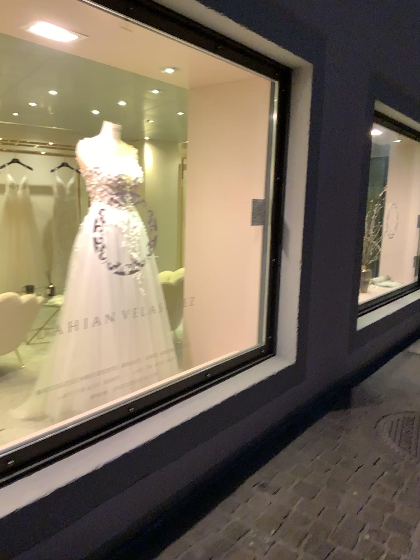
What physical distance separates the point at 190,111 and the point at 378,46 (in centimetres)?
145

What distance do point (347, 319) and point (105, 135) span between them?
2111 mm

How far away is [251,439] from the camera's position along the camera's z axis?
8.16 feet

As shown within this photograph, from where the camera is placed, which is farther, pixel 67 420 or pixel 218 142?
pixel 218 142

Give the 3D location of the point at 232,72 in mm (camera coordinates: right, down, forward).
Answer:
(127, -1122, 2596)

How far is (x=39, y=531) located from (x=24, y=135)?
13.6ft

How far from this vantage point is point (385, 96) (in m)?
3.64

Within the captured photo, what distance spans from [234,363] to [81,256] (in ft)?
3.41

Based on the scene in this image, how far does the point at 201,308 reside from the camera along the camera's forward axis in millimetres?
3135

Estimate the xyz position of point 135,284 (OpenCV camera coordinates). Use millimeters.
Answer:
(-372, 53, 2363)

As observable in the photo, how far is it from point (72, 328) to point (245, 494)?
124 centimetres

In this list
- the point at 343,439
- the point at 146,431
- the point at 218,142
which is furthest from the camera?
the point at 218,142

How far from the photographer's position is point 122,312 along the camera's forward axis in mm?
2594

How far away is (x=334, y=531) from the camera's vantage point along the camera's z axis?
6.15 feet

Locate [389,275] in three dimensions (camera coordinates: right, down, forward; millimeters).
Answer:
(1693, 17, 4383)

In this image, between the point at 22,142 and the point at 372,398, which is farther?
the point at 22,142

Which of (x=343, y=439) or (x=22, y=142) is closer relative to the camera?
(x=343, y=439)

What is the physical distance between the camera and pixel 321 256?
298 centimetres

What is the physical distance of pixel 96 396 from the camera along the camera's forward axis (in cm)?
267

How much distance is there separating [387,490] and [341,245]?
62.2 inches

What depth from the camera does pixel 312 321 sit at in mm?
2951

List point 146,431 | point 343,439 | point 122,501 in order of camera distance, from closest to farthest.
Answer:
point 122,501, point 146,431, point 343,439

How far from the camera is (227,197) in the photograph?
9.58ft
